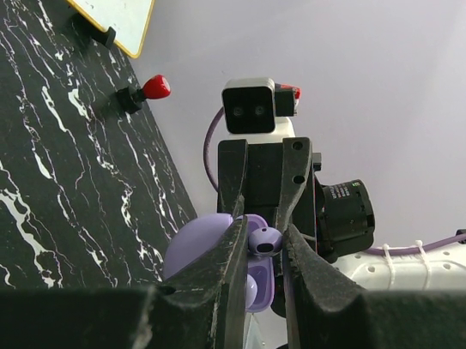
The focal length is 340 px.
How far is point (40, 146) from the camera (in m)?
0.320
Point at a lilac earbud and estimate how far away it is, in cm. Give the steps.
Pixel: (266, 240)
Edge pixels: (264, 227), (266, 256)
Span in pixels = √((266 − 264)² + (256 − 227)²) = 29 px
Actual span ≈ 1.2 cm
Depth = focal length × actual span ÷ span in pixels = 340 × 1.2 ÷ 29 = 14.1 cm
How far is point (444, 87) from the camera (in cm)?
63.6
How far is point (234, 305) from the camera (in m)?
0.081
